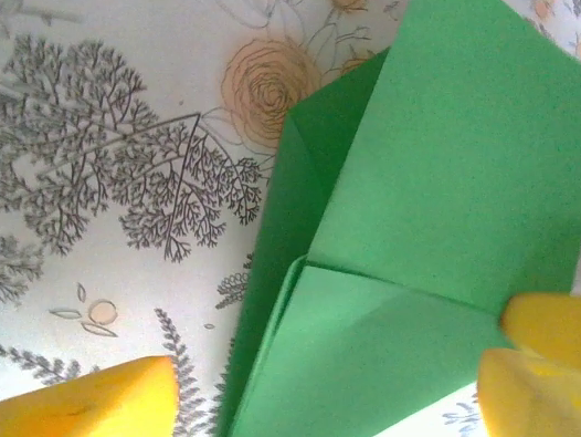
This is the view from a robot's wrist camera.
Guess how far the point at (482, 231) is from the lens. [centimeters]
14.5cm.

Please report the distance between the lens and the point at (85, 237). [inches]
5.0in.

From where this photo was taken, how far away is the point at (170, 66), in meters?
0.137m.

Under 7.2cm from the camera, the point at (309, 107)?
No.

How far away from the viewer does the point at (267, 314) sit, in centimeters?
15.3cm.

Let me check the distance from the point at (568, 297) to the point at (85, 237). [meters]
0.150m.

